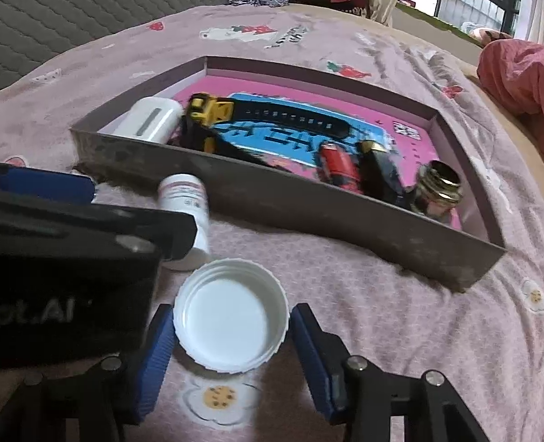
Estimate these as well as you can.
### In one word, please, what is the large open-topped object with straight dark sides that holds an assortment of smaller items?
Box

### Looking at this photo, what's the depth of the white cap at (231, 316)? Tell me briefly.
About 4.5 inches.

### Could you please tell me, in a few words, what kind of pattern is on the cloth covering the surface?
A floral print

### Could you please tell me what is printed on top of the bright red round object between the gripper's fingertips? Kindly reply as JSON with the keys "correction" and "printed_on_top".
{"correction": "The round object is white, not bright red.", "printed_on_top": "nothing visible"}

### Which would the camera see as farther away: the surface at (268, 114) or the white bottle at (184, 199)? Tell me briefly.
Farther: the surface at (268, 114)

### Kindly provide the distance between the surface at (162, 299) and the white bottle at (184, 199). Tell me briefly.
Looks like 2.0 inches.

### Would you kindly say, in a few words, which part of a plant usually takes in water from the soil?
The roots

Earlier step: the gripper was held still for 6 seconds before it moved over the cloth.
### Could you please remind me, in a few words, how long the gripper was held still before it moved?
6 seconds

